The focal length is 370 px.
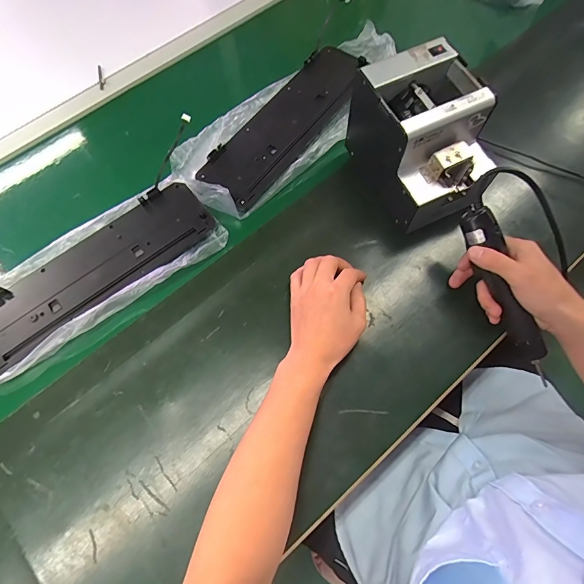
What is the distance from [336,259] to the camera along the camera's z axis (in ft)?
1.590

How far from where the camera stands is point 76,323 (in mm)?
480

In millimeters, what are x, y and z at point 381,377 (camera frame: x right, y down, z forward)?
(114, 109, 472)

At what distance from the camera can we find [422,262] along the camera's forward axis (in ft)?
1.722

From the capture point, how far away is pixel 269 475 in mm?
375

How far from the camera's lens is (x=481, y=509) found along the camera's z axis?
0.326 meters

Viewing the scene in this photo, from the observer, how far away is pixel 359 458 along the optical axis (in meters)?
0.437

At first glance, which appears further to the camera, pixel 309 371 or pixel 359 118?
pixel 359 118

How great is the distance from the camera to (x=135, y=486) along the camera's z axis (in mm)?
433

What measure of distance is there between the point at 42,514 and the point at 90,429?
0.327 ft

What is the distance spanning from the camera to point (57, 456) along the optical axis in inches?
17.65

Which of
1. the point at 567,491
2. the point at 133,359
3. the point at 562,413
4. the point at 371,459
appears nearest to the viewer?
the point at 567,491

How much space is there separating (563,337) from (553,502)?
213mm

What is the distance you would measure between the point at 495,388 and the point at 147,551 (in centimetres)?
53.7

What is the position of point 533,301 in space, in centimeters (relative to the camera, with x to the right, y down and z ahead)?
(27.8, 1.1, 42.6)

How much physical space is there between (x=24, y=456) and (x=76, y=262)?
257mm

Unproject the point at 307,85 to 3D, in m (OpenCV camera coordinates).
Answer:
(0.026, -0.349, 0.623)

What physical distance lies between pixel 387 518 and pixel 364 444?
0.133 m

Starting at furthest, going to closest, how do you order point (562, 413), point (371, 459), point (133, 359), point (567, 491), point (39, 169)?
point (39, 169), point (562, 413), point (133, 359), point (371, 459), point (567, 491)

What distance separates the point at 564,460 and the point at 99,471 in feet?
1.865

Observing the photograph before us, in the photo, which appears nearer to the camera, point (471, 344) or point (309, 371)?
point (309, 371)

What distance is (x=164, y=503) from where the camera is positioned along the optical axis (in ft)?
1.396

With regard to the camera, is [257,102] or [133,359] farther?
[257,102]
